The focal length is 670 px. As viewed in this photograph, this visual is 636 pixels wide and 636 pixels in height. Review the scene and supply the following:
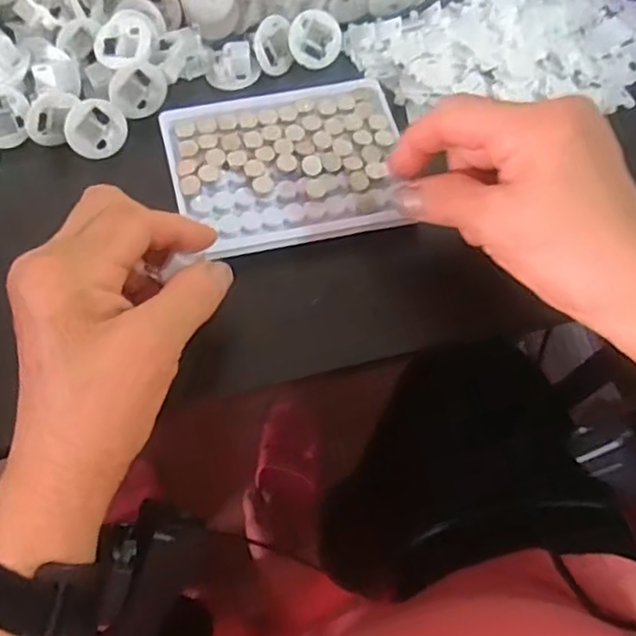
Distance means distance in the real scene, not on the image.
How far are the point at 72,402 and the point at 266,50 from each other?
0.832ft

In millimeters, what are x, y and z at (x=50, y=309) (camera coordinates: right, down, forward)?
(-99, -3, 240)

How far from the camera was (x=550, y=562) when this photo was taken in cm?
47.5

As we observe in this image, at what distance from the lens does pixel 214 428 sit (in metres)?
1.06

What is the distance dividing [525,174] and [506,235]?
0.085 feet

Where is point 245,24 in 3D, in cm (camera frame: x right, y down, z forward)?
(-4.5, -18.1, 40.9)

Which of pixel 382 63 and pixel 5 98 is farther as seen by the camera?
pixel 382 63

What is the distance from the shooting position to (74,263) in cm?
24.5

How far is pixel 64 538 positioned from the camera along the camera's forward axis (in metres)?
0.25

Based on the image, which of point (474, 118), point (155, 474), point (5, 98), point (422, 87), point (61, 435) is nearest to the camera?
point (61, 435)

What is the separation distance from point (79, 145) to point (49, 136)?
0.02 meters

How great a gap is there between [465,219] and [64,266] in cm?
17.1

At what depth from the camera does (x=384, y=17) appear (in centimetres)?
43.0

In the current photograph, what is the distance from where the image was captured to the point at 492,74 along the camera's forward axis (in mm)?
405

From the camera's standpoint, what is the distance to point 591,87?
417 mm

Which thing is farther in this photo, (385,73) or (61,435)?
(385,73)

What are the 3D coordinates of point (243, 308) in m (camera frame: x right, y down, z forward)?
(-0.044, -0.005, 0.386)

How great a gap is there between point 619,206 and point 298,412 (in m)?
0.85

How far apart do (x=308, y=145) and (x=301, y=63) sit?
7.3 cm

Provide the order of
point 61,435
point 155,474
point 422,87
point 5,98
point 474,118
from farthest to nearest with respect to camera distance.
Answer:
point 155,474
point 422,87
point 5,98
point 474,118
point 61,435

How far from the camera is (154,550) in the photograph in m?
0.29

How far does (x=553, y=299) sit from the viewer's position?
0.937 feet

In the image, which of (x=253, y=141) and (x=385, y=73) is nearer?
(x=253, y=141)
